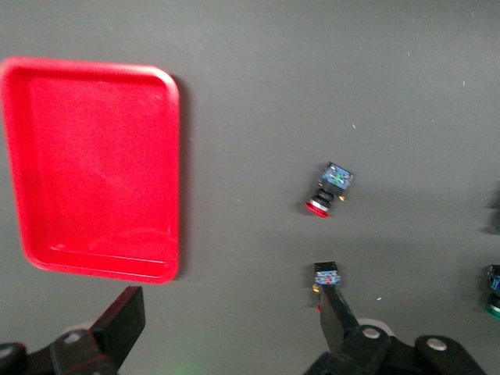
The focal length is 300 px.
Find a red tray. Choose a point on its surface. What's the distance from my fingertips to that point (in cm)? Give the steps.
Where the fingertips would meet: pixel (233, 305), depth: about 16.4 cm
Red tray: pixel (92, 126), depth: about 46.3 cm
Ahead = object depth - fingertip depth = 46.3 - 16.4 = 29.9 cm
Right of the fingertips: about -23.6 cm
Down from the fingertips: about -16.1 cm
Total distance = sqrt(ahead^2 + right^2 + down^2) = sqrt(29.9^2 + (-23.6)^2 + (-16.1)^2) = 41.4 cm
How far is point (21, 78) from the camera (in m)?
0.439
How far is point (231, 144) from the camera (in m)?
0.451
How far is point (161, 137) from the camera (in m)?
0.456
